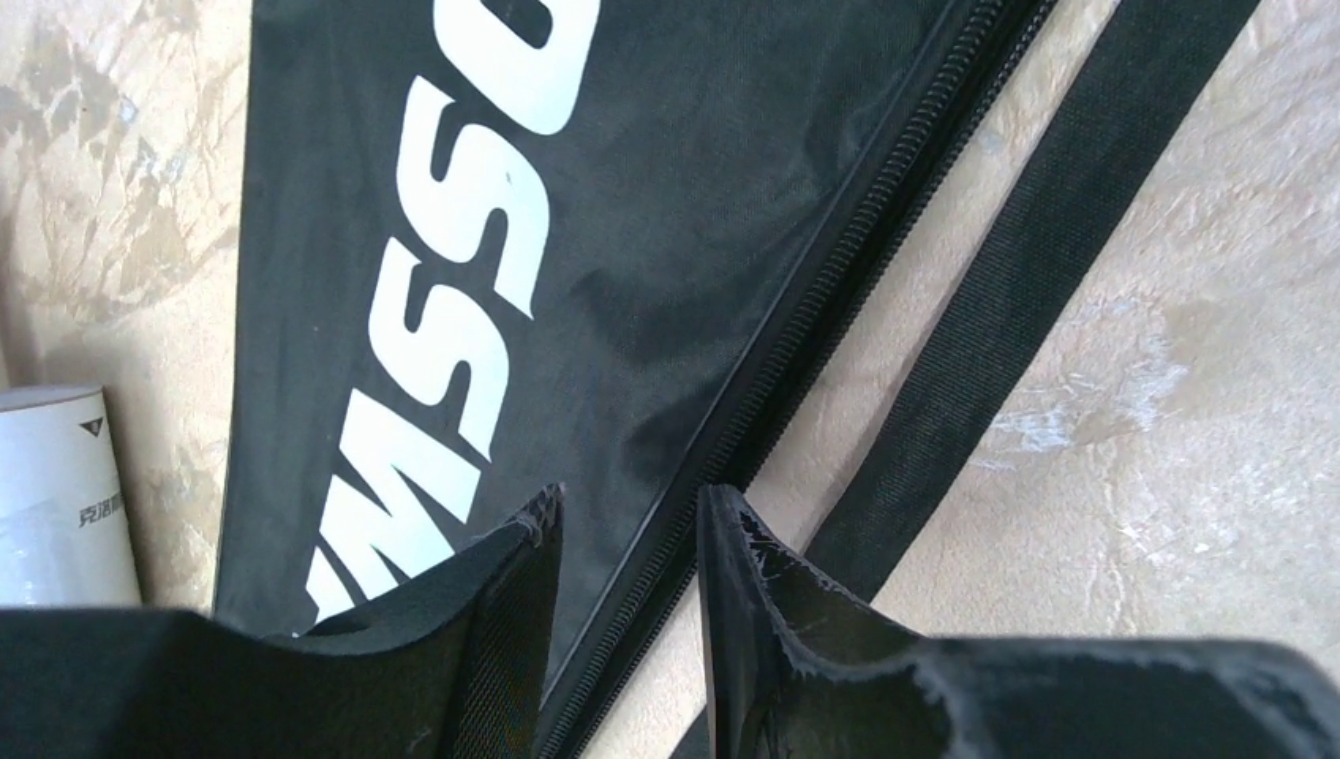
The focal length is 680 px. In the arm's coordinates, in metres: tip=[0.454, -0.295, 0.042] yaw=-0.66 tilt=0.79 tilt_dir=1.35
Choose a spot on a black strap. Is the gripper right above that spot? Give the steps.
Black strap: at (1165, 40)
Where the gripper would land: (669, 485)
Error right in the picture ≈ 0.092 m
Error up in the picture ≈ 0.088 m
Picture right, in the arm's axes = (cos(yaw), sin(yaw)) = (cos(-0.66), sin(-0.66)) = (0.790, -0.613)
Picture up, in the arm's axes = (-sin(yaw), cos(yaw)) = (0.613, 0.790)
Move = error right × picture right + error up × picture up = 0.092 × (0.790, -0.613) + 0.088 × (0.613, 0.790) = (0.127, 0.013) m
New position = tip + move = (0.454, -0.295) + (0.127, 0.013) = (0.581, -0.282) m
Length of the move = √(0.127² + 0.013²) = 0.128 m
Lined up (within 0.02 m)? 0.128 ≥ 0.02, so no
